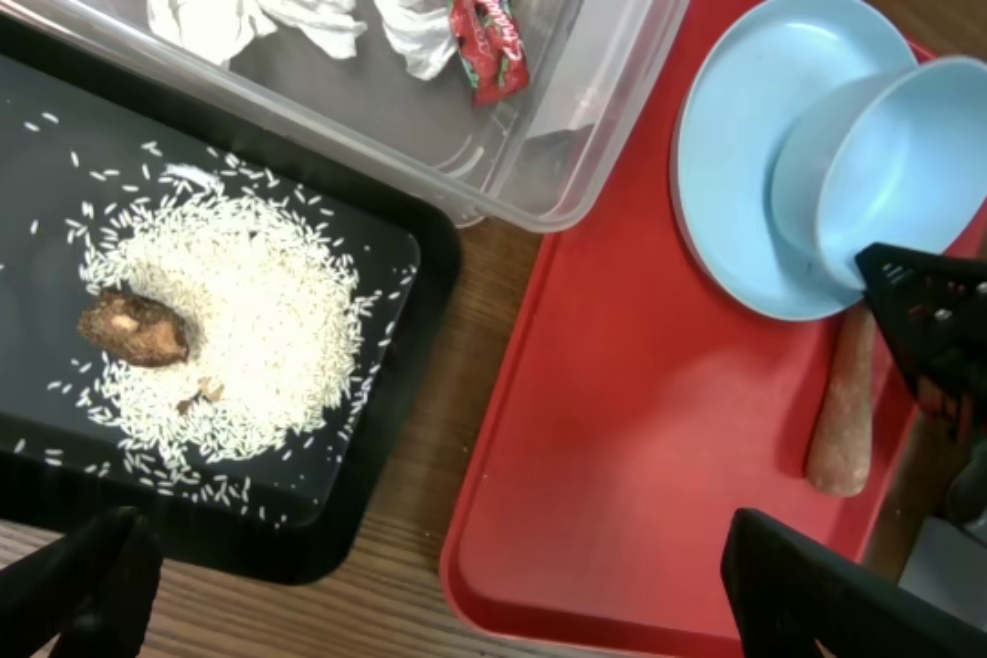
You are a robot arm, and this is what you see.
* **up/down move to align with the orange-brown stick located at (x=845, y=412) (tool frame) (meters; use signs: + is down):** 0.137
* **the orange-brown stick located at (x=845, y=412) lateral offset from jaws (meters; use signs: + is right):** 0.255
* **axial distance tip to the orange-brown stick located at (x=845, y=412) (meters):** 0.241
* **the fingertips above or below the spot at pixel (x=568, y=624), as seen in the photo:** above
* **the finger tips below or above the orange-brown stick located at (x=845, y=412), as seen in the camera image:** below
